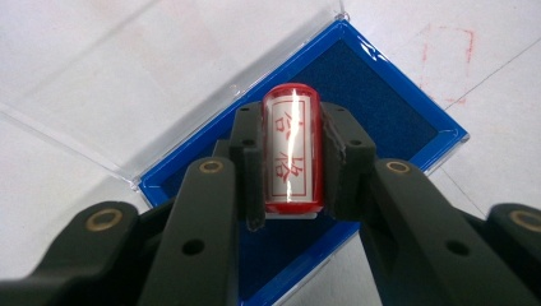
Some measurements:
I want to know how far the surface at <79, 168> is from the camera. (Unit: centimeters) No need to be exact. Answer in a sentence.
Measured from the camera, the surface at <79, 168> is 15 cm away.
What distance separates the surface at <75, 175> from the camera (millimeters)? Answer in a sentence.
The surface at <75, 175> sits 153 mm from the camera.
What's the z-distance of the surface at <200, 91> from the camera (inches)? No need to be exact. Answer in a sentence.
Along the camera's viewing axis, the surface at <200, 91> is 6 in out.
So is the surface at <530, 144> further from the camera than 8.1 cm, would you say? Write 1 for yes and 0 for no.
1
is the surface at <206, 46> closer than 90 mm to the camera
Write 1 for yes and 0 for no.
0
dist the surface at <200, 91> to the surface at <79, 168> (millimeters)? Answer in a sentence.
The surface at <79, 168> lies at a distance from the surface at <200, 91> of about 80 mm.
